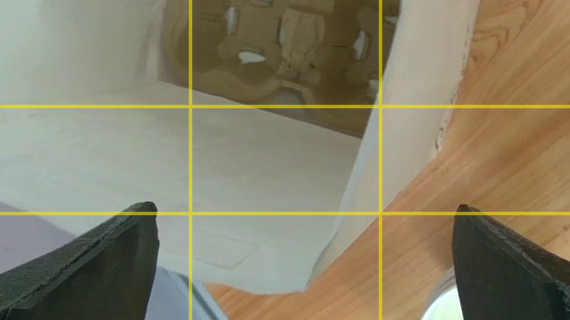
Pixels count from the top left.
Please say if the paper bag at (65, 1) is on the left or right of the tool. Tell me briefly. Pretty sure it's left.
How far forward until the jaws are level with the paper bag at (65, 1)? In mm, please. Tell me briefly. 189 mm from the fingertips.
